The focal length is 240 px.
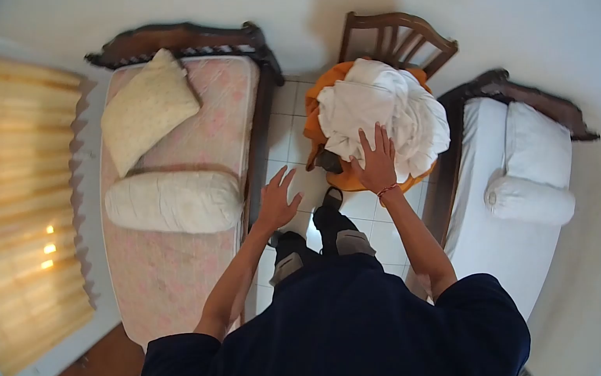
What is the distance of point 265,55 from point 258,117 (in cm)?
29.4

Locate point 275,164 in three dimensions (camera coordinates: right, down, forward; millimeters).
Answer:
(-166, -155, 1563)

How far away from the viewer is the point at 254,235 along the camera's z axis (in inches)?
21.37

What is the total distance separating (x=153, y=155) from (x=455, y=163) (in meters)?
1.545

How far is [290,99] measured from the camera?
1.457 meters

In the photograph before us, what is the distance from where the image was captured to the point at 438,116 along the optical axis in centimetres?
82.9

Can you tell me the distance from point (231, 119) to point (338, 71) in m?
0.497

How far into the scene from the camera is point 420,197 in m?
1.447

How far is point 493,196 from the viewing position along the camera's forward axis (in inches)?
31.67

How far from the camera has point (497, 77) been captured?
25.71 inches

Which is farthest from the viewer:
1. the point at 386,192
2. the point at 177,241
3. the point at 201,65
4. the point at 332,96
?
the point at 177,241

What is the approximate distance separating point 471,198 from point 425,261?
71.0 centimetres

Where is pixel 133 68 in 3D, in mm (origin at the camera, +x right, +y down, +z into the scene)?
(-980, -683, 1018)

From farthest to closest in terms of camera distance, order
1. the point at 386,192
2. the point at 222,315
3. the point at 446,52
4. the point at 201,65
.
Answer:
the point at 201,65, the point at 446,52, the point at 386,192, the point at 222,315

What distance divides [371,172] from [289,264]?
405 millimetres

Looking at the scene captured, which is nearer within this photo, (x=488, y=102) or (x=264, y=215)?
(x=264, y=215)

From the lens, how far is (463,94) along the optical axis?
3.101ft

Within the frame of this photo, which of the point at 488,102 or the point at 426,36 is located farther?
the point at 488,102

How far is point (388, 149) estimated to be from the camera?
565mm

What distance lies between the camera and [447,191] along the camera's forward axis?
3.530 ft

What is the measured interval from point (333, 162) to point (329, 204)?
590 mm

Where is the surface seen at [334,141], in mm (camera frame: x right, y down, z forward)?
(132, -185, 934)
